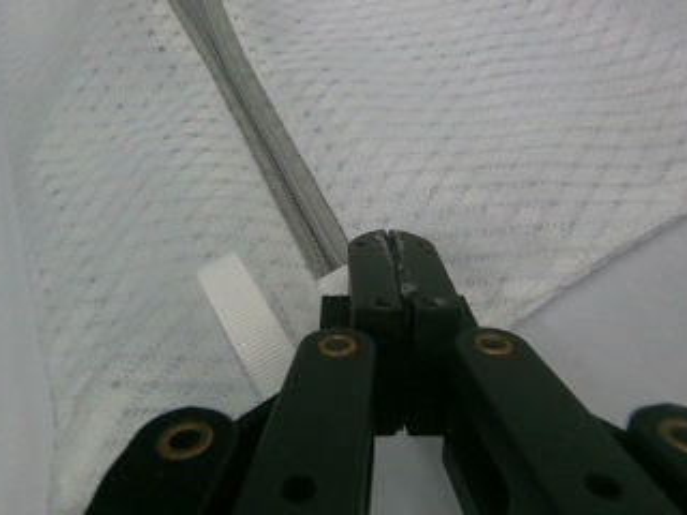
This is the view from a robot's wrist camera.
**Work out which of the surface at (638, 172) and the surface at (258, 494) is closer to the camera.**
the surface at (258, 494)

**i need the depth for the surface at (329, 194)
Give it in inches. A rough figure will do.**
around 5 inches

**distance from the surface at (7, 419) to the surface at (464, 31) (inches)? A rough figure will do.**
around 7 inches

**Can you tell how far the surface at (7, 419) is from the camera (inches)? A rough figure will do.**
around 5 inches

